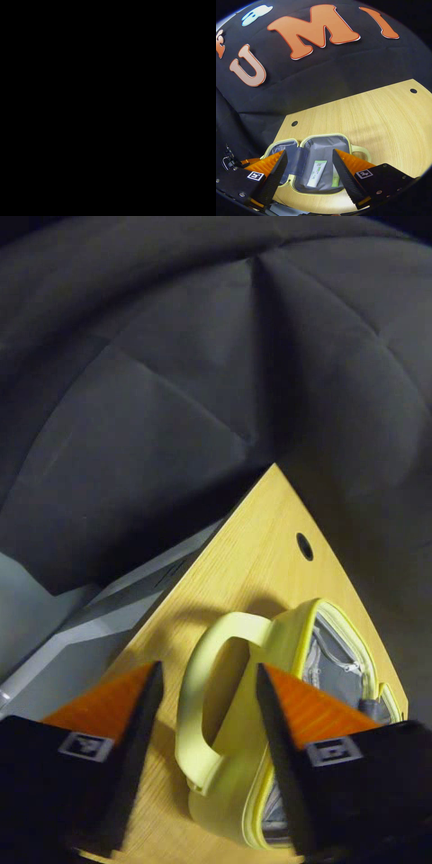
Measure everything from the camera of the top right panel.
- the wooden table near (384, 119) depth from viewpoint: 390 mm
- viewer distance to point (281, 108): 675 mm
- deeper object, point (363, 76) vs point (278, 109): point (278, 109)
- point (281, 85) range from camera: 529 mm
- depth diff point (241, 94) - point (376, 118): 63 mm
- point (372, 51) camera depth: 372 mm
- d(the wooden table near (384, 119), point (281, 108)): 674 mm
